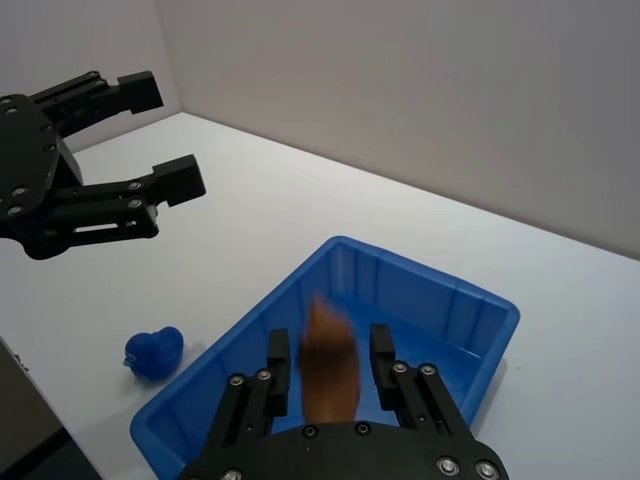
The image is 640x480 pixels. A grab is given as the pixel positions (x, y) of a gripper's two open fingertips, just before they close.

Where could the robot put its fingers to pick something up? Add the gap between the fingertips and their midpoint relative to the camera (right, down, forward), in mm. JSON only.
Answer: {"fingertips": [[110, 376], [201, 344]], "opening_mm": 80, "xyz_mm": [-144, 107, 351]}

